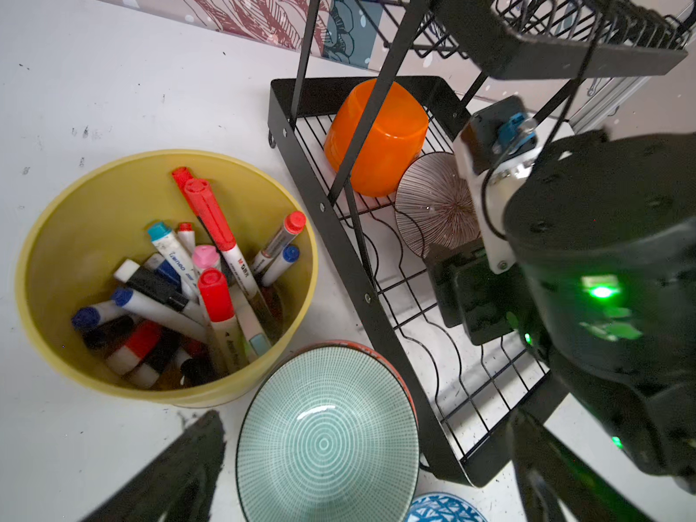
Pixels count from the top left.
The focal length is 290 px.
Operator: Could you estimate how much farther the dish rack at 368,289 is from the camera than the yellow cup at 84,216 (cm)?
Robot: I'd say 11.8 cm.
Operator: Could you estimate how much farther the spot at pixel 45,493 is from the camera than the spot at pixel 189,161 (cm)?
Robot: I'd say 4.1 cm.
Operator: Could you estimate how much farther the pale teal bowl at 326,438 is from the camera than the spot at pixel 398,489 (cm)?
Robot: I'd say 3.7 cm.
